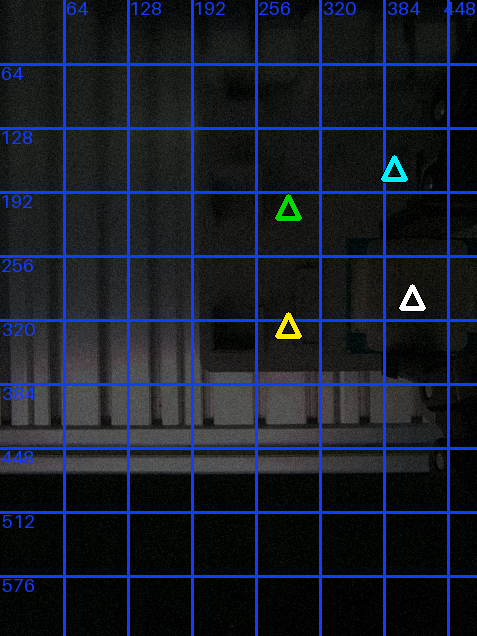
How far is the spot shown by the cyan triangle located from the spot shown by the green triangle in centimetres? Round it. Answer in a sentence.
distance from the spot shown by the cyan triangle to the spot shown by the green triangle is roughly 8 centimetres
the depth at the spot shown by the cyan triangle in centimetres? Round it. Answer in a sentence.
From the lens, the spot shown by the cyan triangle is about 29 centimetres away.
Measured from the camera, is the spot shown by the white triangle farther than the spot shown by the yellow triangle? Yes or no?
No
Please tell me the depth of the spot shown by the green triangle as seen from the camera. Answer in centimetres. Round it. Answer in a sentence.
Measured from the camera, the spot shown by the green triangle is 30 centimetres away.
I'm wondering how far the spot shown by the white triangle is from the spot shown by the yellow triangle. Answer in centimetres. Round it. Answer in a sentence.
The 3D distance between the spot shown by the yellow triangle and the spot shown by the white triangle comes to 15 centimetres.
